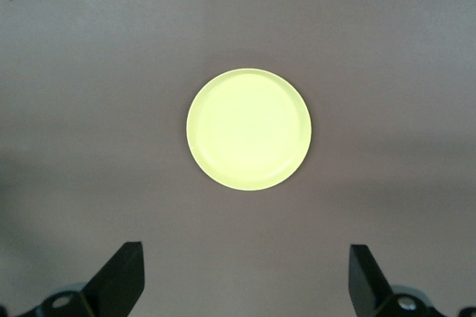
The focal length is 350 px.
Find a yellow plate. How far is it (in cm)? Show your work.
Position in the image: (249, 130)
Edges: (186, 129), (311, 129)
Span in pixels = 311 - 186 = 125 px
True span ≈ 18.5 cm
Depth = focal length · true span / span in pixels = 350 · 18.5 / 125 = 51.8 cm
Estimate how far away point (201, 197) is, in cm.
55.0
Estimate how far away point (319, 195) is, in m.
0.55
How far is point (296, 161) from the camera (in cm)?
53.1
